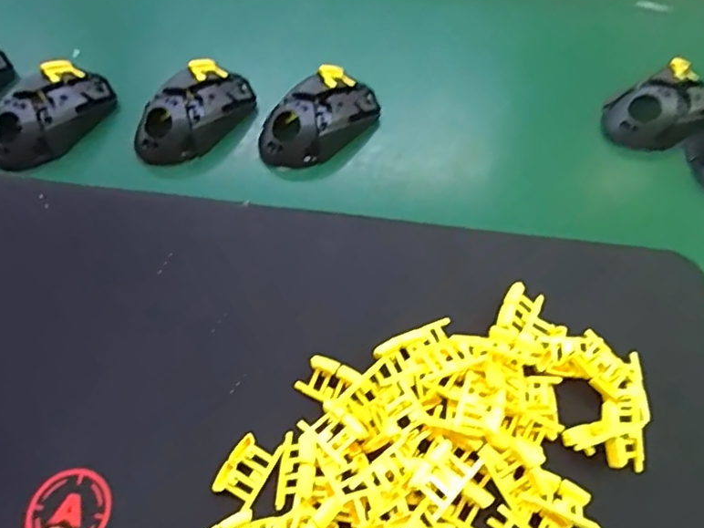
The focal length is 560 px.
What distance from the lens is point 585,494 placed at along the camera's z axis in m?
0.33

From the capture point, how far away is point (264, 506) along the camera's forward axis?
1.068 ft

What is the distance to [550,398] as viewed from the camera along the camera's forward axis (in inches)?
13.60

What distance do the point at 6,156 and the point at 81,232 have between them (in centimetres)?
10.7

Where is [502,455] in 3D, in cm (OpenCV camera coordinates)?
(8.9, 11.3, 32.7)

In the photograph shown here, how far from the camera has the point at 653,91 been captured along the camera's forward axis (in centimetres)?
49.2

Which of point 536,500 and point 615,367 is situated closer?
point 536,500

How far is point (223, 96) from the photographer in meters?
0.49

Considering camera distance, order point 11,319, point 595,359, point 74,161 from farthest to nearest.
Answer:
point 74,161 > point 11,319 > point 595,359

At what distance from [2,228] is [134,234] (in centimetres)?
9.8

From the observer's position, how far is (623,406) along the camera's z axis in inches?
13.64

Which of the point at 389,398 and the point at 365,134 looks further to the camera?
the point at 365,134

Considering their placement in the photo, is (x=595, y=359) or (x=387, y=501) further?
(x=595, y=359)

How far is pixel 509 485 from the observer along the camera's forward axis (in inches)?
12.73

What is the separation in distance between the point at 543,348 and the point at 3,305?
376 mm

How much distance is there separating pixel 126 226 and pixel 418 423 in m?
0.26

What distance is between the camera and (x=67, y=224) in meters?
0.43

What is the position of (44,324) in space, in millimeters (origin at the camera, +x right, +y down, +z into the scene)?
(-221, 44, 405)

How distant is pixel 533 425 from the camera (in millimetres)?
341

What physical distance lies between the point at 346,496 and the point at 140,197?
0.28 m

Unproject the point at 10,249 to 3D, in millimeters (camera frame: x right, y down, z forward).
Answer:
(-252, -10, 418)

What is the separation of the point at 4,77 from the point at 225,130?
218mm

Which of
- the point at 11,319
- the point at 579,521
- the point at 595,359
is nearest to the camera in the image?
the point at 579,521
